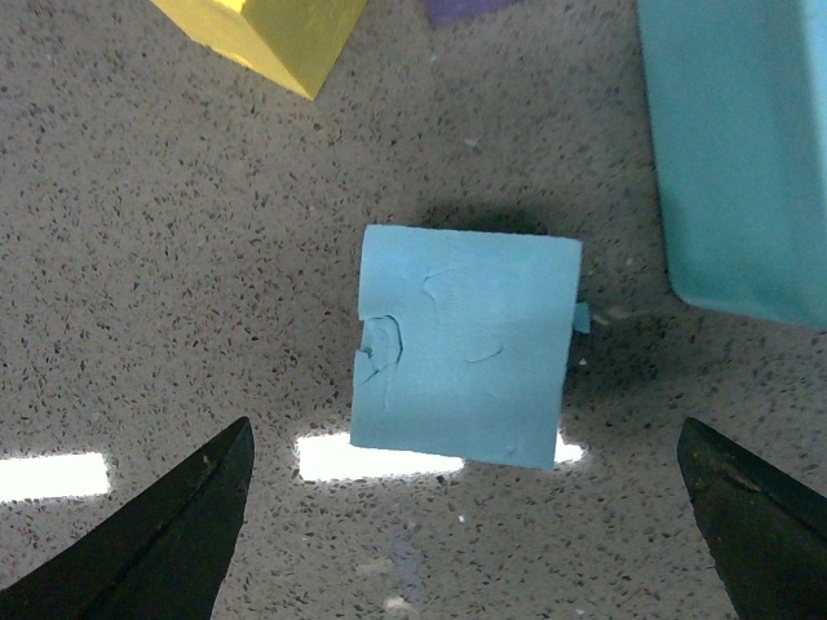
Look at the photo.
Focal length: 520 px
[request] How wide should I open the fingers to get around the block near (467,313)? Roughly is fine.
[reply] 5 centimeters
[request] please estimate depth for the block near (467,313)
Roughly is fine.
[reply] 13 centimeters
